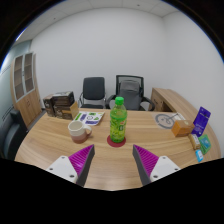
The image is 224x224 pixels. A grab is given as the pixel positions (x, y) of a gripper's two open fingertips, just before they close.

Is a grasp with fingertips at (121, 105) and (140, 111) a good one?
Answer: No

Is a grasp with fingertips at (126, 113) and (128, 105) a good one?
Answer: No

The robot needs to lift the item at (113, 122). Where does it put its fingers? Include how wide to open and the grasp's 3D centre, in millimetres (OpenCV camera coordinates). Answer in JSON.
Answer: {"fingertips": [[107, 105], [129, 108]], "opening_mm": 80, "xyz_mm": [22, -15, 310]}

